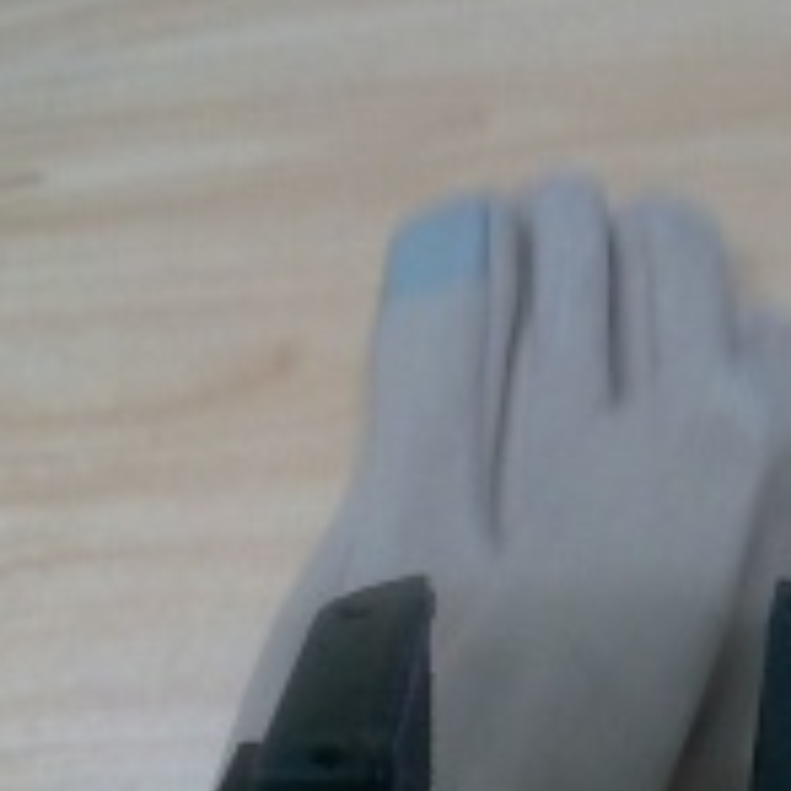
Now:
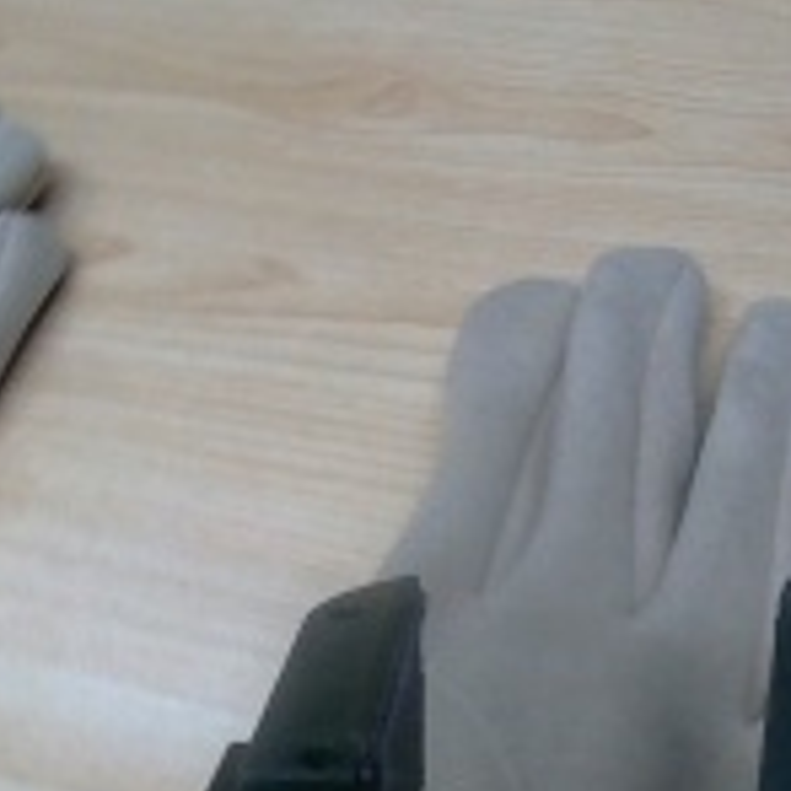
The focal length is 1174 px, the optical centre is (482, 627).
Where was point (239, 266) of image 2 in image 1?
out of view
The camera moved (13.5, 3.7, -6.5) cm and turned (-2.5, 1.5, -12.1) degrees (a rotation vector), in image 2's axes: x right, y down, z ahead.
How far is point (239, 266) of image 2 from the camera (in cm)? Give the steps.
Same point in image 1: out of view, so can't triangulate
Estimated depth ≈ 23.5 cm
